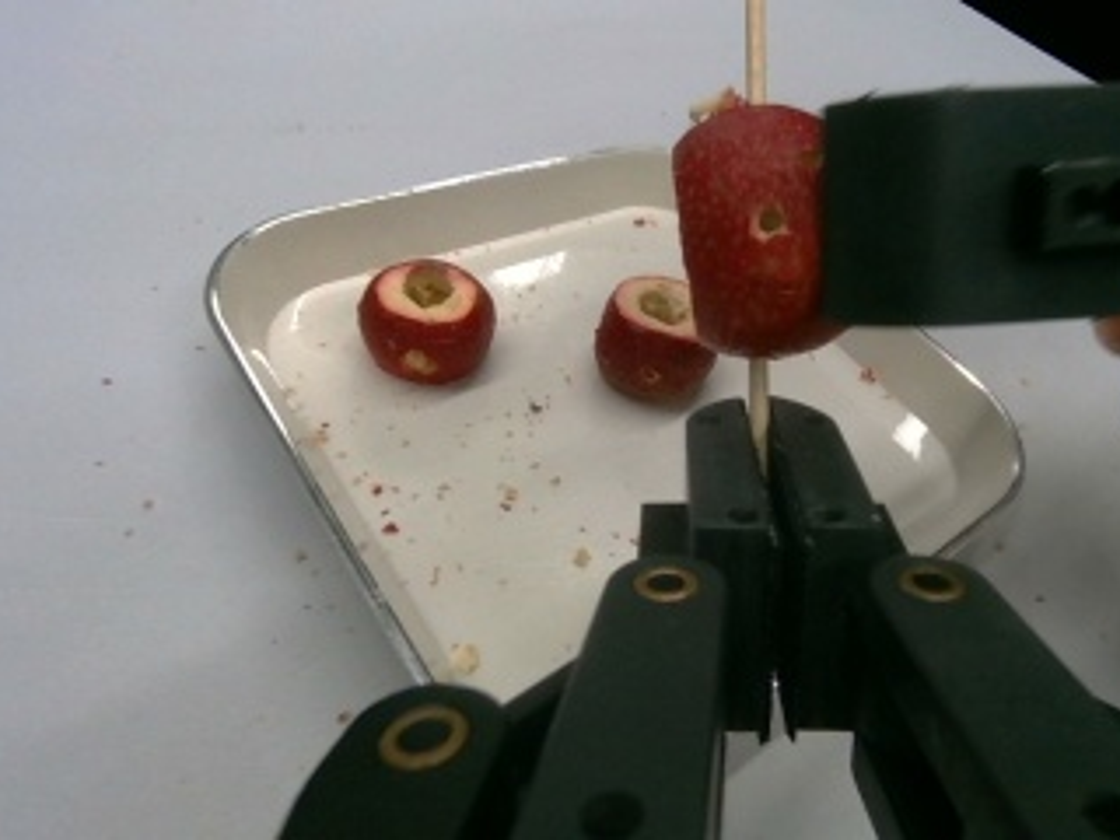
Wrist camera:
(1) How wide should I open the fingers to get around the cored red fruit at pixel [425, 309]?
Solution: around 2.9cm
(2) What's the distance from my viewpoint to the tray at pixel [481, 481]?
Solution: around 15.9cm
